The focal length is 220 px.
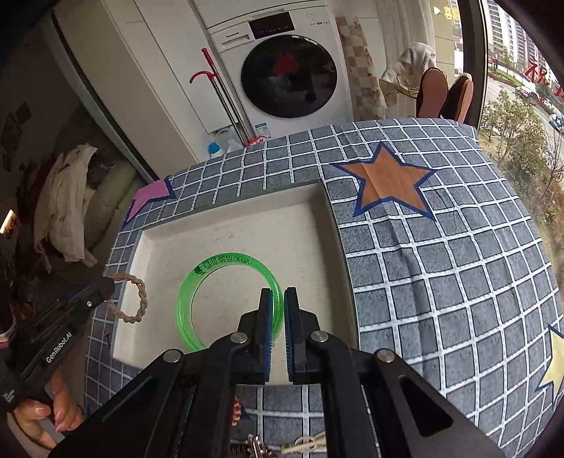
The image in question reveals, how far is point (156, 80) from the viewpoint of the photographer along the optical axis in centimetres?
65.1

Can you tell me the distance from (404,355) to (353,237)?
13.5cm

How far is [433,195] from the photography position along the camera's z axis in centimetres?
22.3

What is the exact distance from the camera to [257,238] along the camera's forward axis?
26.2 centimetres

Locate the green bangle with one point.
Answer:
[197, 278]

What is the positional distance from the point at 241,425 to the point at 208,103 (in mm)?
1307

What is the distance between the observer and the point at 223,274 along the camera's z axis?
248mm

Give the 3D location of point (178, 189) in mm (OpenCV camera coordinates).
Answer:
(-193, -101, 392)

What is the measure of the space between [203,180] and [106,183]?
836mm

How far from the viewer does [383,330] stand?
0.548 feet

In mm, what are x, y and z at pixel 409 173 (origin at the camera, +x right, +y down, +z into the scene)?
(185, -94, 251)

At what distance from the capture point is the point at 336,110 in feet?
3.382

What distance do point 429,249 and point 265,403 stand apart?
8.92 inches

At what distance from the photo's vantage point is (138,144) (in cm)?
83.5

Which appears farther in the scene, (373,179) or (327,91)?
(327,91)

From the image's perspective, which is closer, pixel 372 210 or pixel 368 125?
pixel 372 210

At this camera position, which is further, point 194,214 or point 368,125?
point 368,125

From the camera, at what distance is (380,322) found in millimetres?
172
